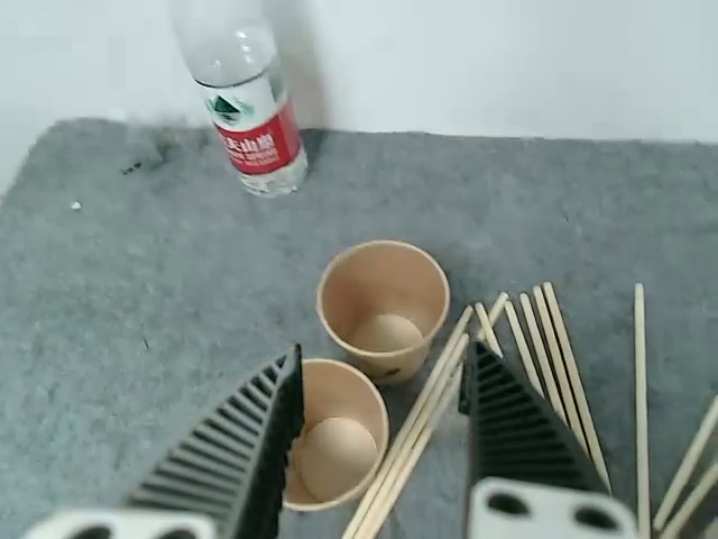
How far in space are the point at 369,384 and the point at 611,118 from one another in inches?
11.96

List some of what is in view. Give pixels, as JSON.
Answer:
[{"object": "plastic water bottle", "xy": [248, 94]}]

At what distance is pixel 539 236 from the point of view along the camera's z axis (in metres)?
0.39

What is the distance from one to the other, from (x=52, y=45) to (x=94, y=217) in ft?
0.59

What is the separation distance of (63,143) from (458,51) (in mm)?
405

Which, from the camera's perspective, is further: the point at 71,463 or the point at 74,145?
the point at 74,145

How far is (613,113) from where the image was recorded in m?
0.41

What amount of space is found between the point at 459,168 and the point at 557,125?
9.3 cm

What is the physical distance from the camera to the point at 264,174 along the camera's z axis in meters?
0.43

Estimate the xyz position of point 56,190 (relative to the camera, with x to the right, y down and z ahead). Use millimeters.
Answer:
(-284, -72, 502)

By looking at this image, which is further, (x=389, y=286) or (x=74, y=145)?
(x=74, y=145)

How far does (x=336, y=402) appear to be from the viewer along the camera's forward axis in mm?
318

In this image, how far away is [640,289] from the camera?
349 millimetres

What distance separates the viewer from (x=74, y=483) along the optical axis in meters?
0.35

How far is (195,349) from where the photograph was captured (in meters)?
0.38

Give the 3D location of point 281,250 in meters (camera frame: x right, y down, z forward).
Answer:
(-0.053, -0.010, 0.415)

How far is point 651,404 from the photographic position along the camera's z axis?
0.32 metres
